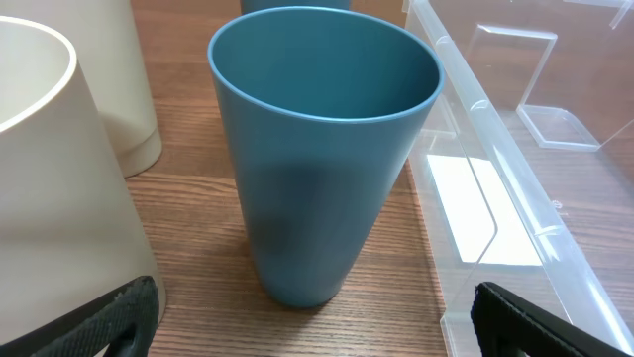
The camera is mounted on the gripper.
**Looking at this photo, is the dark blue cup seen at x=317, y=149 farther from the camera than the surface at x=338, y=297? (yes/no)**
No

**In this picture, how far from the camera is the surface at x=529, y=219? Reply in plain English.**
Looking through the camera, the surface at x=529, y=219 is about 12.5 centimeters away.

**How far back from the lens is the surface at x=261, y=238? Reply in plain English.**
The z-distance from the camera to the surface at x=261, y=238 is 16.6 centimeters.

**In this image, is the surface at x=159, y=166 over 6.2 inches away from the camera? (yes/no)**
Yes

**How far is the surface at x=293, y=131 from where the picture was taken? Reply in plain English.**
Seen from the camera, the surface at x=293, y=131 lies at a depth of 10.1 centimeters.

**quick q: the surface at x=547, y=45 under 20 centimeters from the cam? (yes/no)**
No

